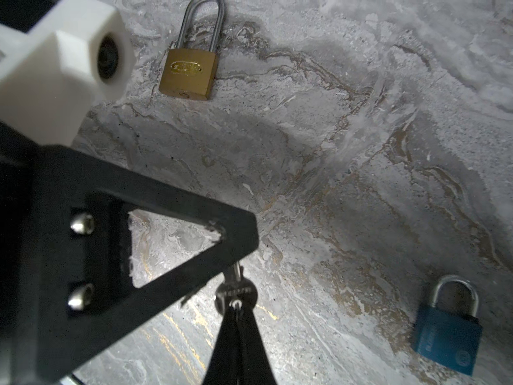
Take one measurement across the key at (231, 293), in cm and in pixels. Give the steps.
Physical size ≈ 1.8 cm
Edge pixels: (215, 305), (250, 281)
Apparent size = √((250 - 215)² + (305 - 281)²) = 42 px
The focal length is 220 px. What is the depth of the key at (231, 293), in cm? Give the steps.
Depth = focal length · physical size / apparent size = 220 · 1.8 / 42 = 9.4 cm
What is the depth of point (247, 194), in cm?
21.8
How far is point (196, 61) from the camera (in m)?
0.23
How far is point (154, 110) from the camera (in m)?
0.25
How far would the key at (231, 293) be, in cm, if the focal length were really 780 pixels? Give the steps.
Depth = focal length · physical size / apparent size = 780 · 1.8 / 42 = 33.4 cm
